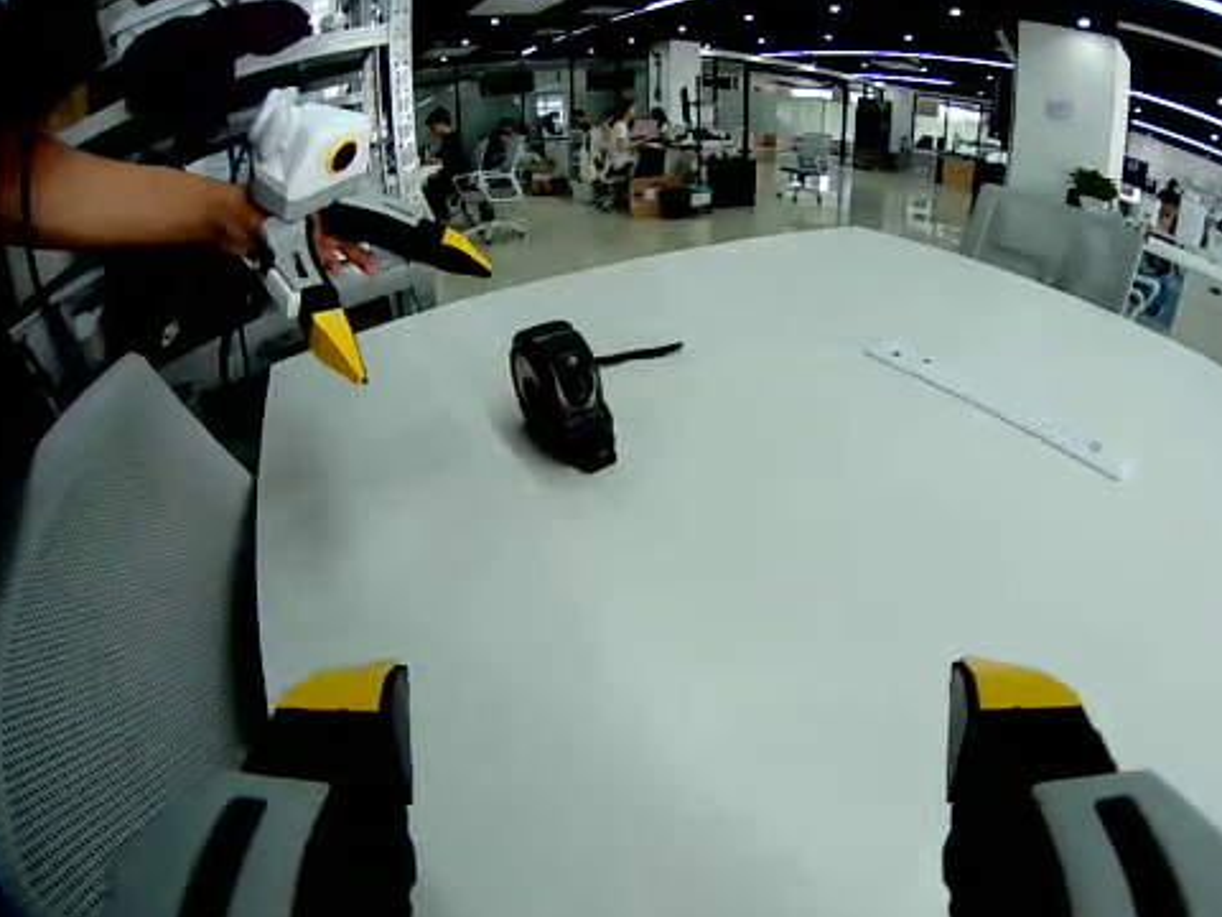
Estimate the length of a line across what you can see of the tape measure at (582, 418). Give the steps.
Real span ≈ 8.0 cm
Endpoints: (573, 467), (594, 355)
Span in the image = sqrt((594 - 573)^2 + (467 - 355)^2) = 114 px
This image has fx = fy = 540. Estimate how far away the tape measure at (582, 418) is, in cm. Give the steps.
Depth = focal length * real span / span in the image = 540 * 8.0 / 114 = 37.9 cm
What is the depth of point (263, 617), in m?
0.237
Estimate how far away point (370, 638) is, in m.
0.240
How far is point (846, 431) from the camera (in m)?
0.416
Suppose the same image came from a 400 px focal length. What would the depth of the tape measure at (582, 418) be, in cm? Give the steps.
Depth = focal length * real span / span in the image = 400 * 8.0 / 114 = 28.1 cm
